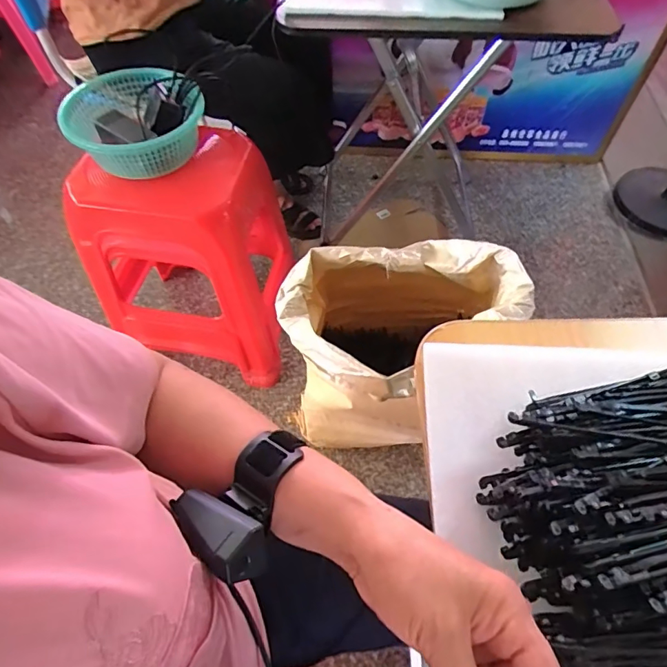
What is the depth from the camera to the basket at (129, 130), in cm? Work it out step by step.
Edges: (57, 117), (203, 117)
Actual span across the line of sight ≈ 26.9 cm
Span in pixels = 203 − 57 = 146 px
Focal length ≈ 470 px
Distance = focal length × actual span / span in pixels = 470 × 26.9 / 146 = 86.6 cm
